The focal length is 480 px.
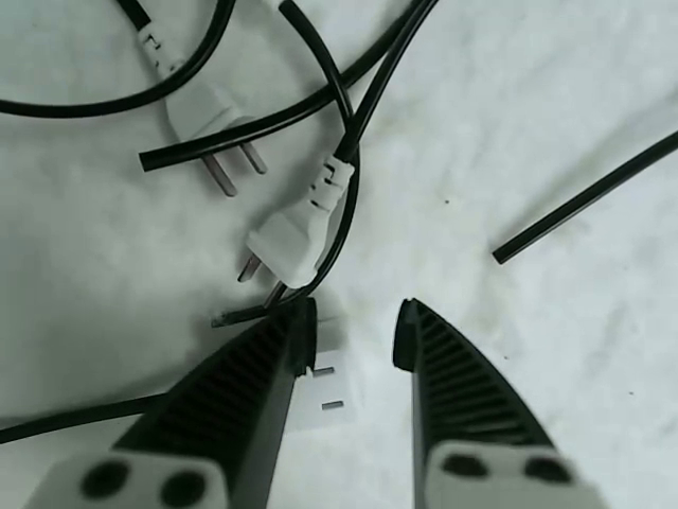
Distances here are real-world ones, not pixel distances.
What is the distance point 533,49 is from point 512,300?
0.077 m

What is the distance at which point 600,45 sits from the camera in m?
0.137

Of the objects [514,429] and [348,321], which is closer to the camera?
[514,429]

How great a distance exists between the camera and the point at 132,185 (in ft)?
0.511

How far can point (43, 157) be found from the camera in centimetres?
15.5

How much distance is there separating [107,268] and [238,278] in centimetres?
4.5

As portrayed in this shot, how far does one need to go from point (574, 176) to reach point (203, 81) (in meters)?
0.115

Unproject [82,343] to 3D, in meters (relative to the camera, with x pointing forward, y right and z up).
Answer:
(0.171, -0.089, -0.033)

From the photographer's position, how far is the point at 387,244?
15.6 cm

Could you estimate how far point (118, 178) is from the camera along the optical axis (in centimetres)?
15.6

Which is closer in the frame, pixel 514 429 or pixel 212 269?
pixel 514 429

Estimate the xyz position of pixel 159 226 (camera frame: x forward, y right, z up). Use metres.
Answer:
(0.159, -0.057, 0.007)

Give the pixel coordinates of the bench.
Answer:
(551,86)

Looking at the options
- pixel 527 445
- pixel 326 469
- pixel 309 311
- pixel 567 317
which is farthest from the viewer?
pixel 326 469

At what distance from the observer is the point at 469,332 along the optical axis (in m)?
0.163

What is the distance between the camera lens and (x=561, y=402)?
167 millimetres

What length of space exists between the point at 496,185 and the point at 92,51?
0.130m

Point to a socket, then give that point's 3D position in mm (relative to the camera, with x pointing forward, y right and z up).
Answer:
(326,387), at (149, -2, -43)

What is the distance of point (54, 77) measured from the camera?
5.87 inches
